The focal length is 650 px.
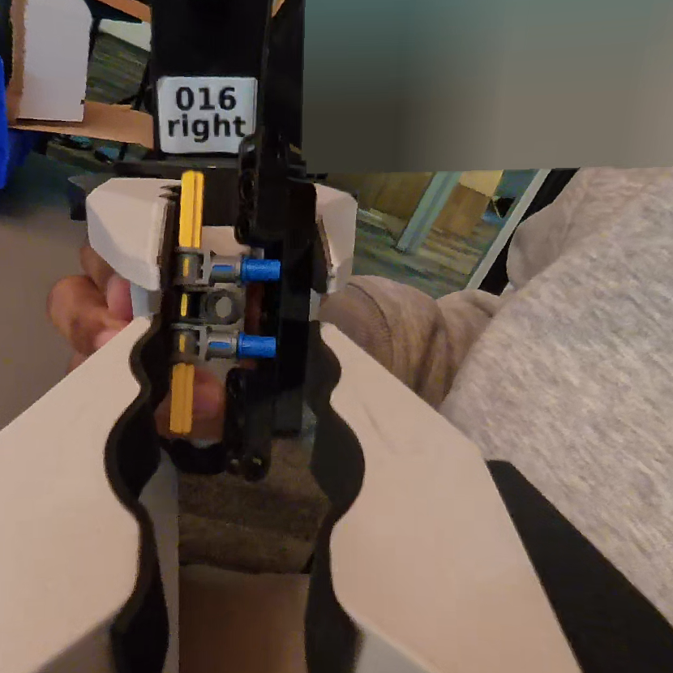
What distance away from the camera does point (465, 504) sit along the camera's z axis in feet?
0.287

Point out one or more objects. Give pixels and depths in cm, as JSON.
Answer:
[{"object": "upright yellow axle", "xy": [190, 222], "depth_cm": 14.0}, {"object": "black beam", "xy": [255, 207], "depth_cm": 13.2}, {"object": "small lego assembly", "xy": [220, 315], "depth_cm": 13.6}]

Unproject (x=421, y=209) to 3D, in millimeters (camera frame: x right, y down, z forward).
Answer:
(489, -778, 4284)

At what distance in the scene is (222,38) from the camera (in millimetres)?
253

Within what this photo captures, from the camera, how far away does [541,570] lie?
0.079m

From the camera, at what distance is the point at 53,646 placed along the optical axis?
0.203 feet

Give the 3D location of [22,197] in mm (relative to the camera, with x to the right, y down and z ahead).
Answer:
(-234, -102, 464)

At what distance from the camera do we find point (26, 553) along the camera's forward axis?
0.235 feet

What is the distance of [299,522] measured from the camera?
1.053 feet

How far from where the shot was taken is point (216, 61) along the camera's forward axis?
257 millimetres

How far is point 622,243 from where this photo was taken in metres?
0.267
